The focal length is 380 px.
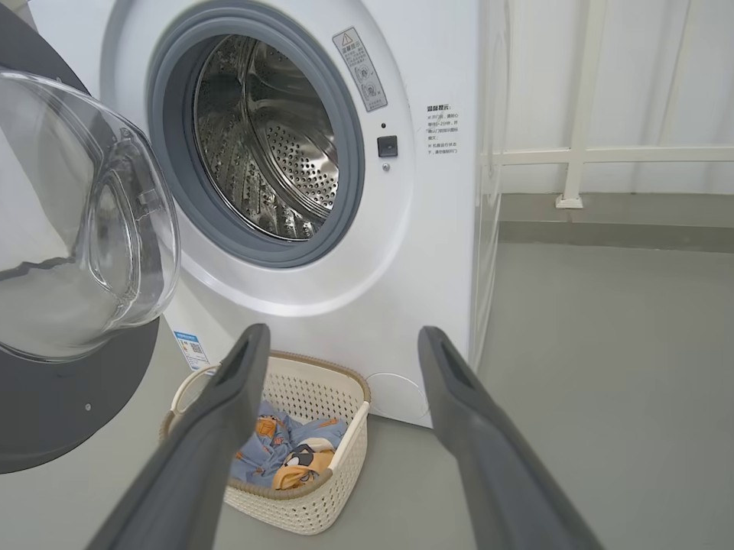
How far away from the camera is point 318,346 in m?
0.584

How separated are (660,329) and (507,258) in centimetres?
38.6

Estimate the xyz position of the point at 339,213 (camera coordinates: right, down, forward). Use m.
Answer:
(-0.035, -0.075, 0.464)

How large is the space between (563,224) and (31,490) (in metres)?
1.303

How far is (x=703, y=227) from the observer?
3.125ft

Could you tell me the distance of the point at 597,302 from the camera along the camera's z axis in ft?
2.798

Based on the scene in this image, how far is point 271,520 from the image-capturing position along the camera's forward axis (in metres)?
0.463

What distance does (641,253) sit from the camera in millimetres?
1014

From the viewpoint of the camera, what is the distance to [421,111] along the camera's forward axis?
36.4cm

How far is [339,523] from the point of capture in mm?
497

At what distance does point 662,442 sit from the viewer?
556 millimetres

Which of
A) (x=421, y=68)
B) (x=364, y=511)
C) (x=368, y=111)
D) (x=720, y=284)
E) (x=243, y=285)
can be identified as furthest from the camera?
(x=720, y=284)

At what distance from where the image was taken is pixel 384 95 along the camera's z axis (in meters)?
0.381

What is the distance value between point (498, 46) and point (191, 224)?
1.548 feet

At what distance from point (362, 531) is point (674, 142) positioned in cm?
113.5

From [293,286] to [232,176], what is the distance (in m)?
0.215

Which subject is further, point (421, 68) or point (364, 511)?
point (364, 511)

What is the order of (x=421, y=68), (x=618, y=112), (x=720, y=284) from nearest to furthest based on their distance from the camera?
1. (x=421, y=68)
2. (x=720, y=284)
3. (x=618, y=112)

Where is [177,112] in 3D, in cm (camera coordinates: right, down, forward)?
(-26.0, -22.2, 48.9)

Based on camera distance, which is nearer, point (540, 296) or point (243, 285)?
point (243, 285)

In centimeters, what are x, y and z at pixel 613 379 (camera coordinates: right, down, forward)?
(41.0, 17.5, 66.6)

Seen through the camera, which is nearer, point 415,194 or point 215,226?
point 415,194

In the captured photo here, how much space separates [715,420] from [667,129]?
0.735 metres
